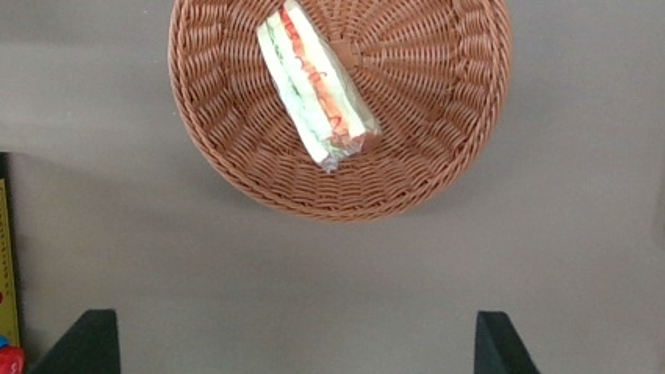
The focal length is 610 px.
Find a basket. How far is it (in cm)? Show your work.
Position in the image: (437, 7)
Opposite edges: (168, 51), (510, 51)
Size in the image = 510 − 168 = 342 px
True size ≈ 29.4 cm
Distance from the camera = focal length × true size ÷ size in the image = 610 × 29.4 ÷ 342 = 52.4 cm
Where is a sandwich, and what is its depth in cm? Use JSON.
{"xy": [318, 86], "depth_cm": 48.8}
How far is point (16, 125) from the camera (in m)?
0.60
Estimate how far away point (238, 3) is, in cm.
55.7
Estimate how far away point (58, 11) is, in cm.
57.1
